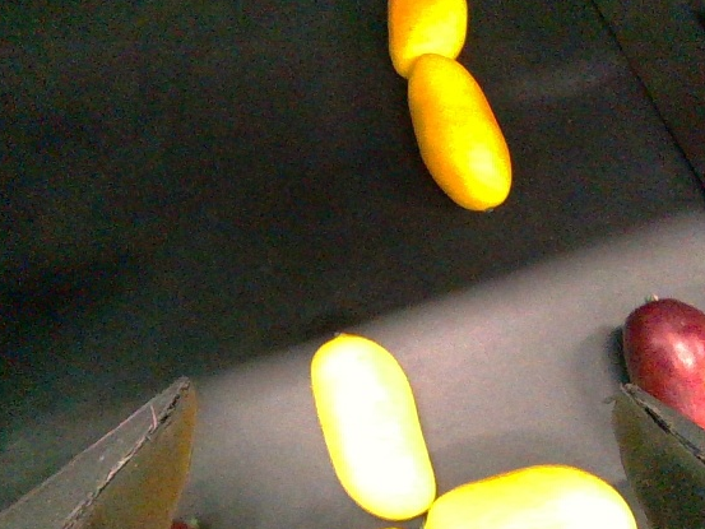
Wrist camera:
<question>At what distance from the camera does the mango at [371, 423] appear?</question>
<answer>~29 centimetres</answer>
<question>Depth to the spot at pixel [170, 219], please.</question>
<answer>~40 centimetres</answer>
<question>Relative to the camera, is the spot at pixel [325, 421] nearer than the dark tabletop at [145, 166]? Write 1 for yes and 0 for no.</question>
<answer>1</answer>
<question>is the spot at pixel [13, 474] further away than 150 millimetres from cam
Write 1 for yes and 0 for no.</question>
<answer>1</answer>
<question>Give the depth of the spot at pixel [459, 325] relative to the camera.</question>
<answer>~36 centimetres</answer>
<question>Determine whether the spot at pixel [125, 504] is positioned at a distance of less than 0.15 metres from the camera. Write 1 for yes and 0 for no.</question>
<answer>1</answer>
